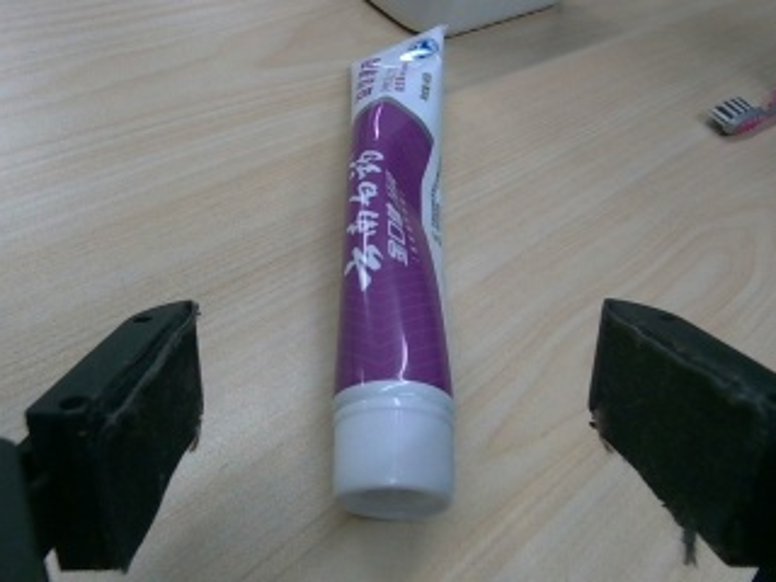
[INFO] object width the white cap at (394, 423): 26 millimetres
